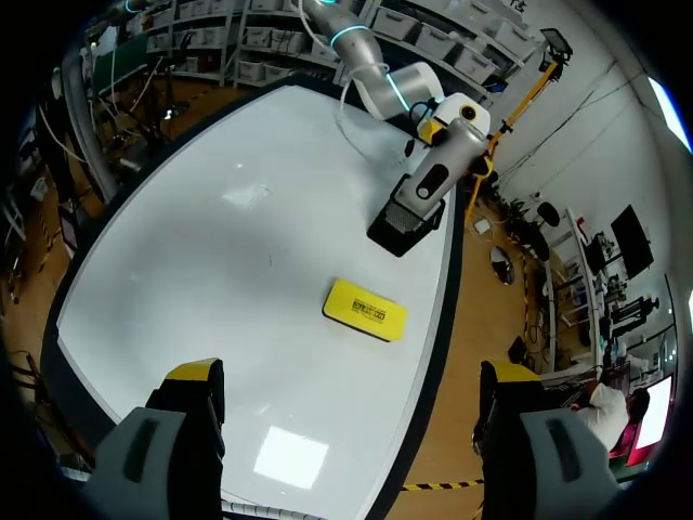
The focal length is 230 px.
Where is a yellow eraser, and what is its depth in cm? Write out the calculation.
Location: (350, 306)
Endpoints: (328, 295), (403, 328)
Size in the image = √((403 − 328)² + (328 − 295)²) = 82 px
Real size ≈ 10.9 cm
Depth = focal length × real size ÷ size in the image = 230 × 10.9 ÷ 82 = 30.6 cm
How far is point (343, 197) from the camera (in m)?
0.392
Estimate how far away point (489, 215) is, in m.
2.014
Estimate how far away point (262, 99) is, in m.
0.465
